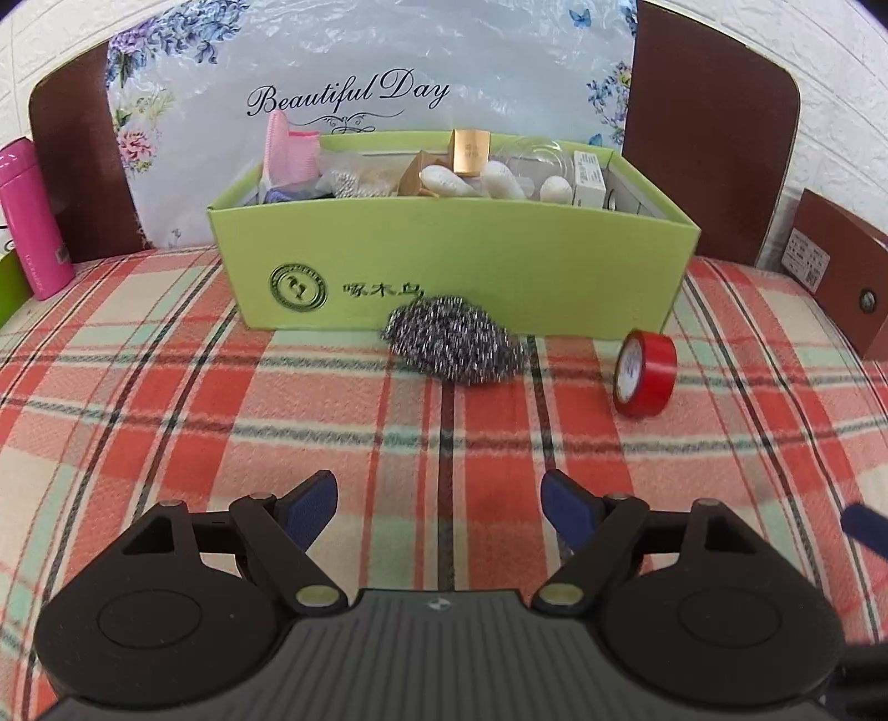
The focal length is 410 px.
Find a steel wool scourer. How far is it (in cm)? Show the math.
Pixel: (452, 346)
Edges: (388, 318), (527, 362)
Apparent size = sqrt((527 - 388)**2 + (362 - 318)**2) = 146 px
Physical size ~ 7.7 cm
Distance from the camera = focal length * physical size / apparent size = 410 * 7.7 / 146 = 21.6 cm
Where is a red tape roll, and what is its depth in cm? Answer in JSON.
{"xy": [643, 375], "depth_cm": 18.7}
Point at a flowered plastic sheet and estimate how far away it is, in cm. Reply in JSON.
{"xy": [355, 72], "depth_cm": 26.3}
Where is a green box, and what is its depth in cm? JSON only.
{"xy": [455, 261], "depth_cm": 21.5}
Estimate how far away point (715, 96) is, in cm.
25.1
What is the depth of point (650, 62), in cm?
24.1
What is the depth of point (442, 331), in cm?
20.4
